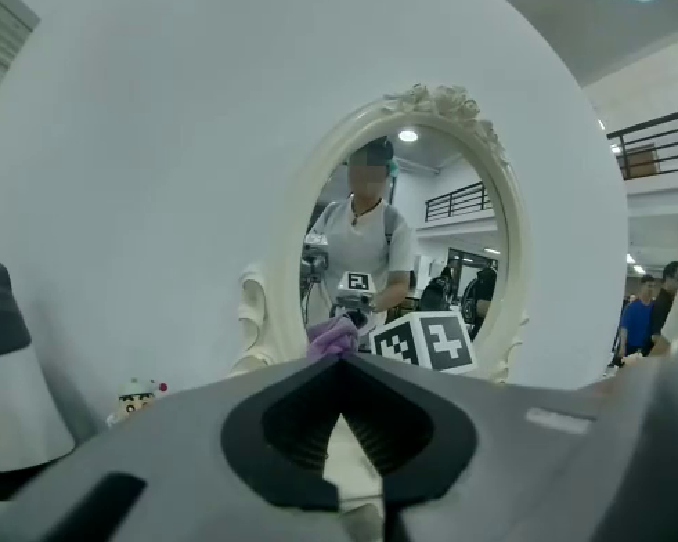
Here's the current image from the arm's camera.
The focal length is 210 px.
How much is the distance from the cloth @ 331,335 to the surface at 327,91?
Approximately 41.2 centimeters.
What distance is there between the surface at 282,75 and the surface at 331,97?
Approximately 9.8 centimeters.
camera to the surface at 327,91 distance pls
Approximately 28.4 centimeters.
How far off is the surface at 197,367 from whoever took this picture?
Approximately 30.2 centimeters.
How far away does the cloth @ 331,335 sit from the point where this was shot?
Approximately 33.1 centimeters.
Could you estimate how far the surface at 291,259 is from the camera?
Approximately 32.0 centimeters.
